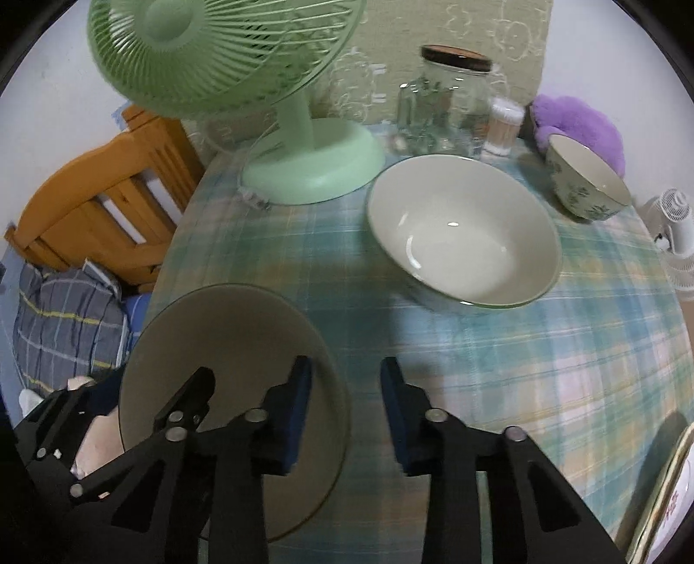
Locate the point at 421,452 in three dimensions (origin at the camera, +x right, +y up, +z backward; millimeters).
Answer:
(22, -45, -66)

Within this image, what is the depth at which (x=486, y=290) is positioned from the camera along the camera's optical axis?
171mm

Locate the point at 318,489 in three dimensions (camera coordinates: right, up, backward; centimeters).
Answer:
(-1.0, -7.4, -8.2)

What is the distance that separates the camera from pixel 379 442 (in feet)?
0.483

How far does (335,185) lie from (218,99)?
0.143m

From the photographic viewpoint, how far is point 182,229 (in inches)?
10.07

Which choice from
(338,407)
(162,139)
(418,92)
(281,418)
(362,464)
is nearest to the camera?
(281,418)

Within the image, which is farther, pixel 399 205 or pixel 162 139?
pixel 162 139

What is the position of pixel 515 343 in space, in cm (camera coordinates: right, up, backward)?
(12.6, -3.5, -16.7)

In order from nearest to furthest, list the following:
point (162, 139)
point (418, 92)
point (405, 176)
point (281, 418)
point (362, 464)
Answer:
point (281, 418), point (362, 464), point (405, 176), point (418, 92), point (162, 139)

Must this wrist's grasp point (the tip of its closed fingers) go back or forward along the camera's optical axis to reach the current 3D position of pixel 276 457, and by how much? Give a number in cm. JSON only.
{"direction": "back", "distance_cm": 6.7}

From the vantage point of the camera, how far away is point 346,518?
12.3 centimetres

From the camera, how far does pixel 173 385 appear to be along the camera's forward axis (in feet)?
0.393

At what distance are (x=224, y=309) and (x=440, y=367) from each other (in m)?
0.138

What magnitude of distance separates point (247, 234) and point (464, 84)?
0.256m

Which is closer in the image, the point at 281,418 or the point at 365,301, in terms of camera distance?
the point at 281,418

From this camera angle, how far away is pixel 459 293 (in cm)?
17.5

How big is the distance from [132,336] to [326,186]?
63.3 cm

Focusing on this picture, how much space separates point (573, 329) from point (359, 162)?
0.861 ft

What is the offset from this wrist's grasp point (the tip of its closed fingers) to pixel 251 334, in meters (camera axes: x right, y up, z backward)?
(-0.049, 0.017, 0.000)

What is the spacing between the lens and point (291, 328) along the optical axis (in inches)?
4.64

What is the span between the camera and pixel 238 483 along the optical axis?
0.047 metres

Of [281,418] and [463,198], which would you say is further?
[463,198]

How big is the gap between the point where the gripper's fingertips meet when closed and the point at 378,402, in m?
0.048

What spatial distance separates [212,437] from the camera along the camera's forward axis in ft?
0.204

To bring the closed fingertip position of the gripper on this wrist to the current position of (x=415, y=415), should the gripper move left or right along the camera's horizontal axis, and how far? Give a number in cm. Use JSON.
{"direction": "right", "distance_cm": 2.2}

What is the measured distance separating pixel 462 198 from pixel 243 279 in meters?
0.187
